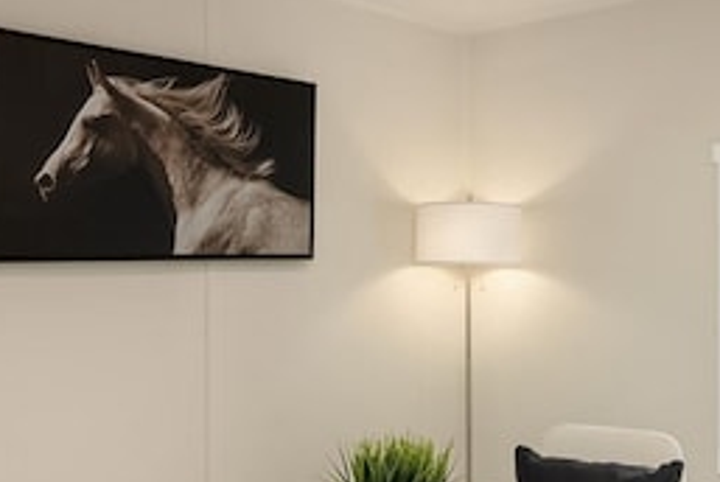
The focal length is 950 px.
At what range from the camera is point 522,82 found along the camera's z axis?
4022 mm

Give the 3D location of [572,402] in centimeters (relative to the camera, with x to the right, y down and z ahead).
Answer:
(87, 66, 378)

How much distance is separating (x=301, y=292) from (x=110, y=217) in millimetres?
856

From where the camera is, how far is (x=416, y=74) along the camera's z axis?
405 centimetres

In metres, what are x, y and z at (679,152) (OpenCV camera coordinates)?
(1.19, -0.33, 3.46)

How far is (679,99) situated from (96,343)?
2.21m

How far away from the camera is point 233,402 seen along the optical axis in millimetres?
3381

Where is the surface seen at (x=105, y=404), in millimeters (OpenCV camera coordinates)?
(-790, 519, 3047)

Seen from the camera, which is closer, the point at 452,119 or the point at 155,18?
the point at 155,18

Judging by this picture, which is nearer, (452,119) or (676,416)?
(676,416)

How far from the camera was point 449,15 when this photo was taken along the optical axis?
395 cm

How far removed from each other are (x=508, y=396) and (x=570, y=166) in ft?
3.35

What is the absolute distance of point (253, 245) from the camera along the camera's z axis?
3.39 meters

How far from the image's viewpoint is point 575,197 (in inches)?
149

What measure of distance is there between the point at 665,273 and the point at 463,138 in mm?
1166

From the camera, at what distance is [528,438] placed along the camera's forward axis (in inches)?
156

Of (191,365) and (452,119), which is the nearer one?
(191,365)

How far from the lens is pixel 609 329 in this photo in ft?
12.0

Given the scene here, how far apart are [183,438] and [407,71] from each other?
1766 mm

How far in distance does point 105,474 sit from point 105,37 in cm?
136

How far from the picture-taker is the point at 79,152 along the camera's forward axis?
9.61ft
